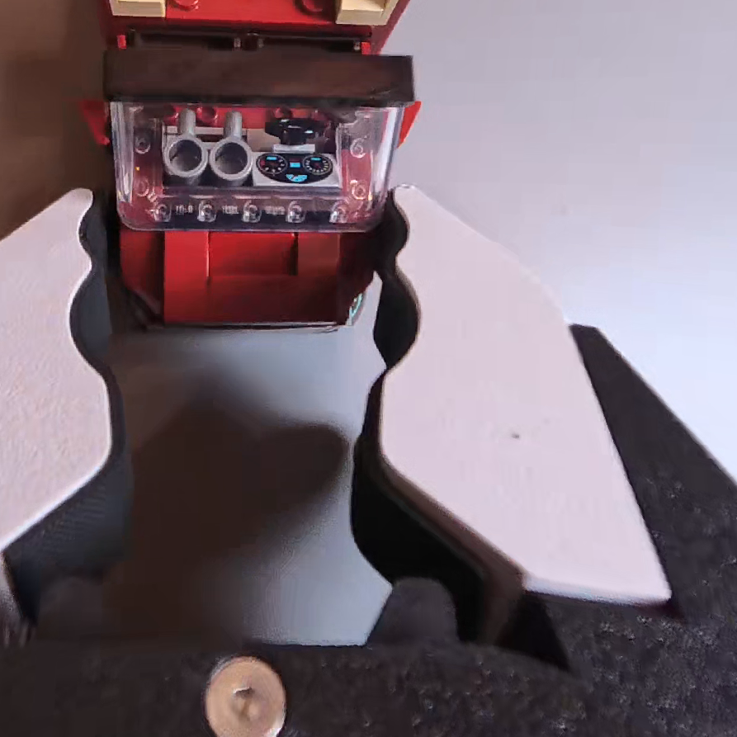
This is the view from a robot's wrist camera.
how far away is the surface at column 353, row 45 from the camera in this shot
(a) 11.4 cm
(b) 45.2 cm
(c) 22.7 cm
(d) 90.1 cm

a

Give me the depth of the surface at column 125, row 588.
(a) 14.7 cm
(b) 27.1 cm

a

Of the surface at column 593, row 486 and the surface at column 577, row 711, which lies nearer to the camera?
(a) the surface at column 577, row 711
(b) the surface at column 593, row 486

a

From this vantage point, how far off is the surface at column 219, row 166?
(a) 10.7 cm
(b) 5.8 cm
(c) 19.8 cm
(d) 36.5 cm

a

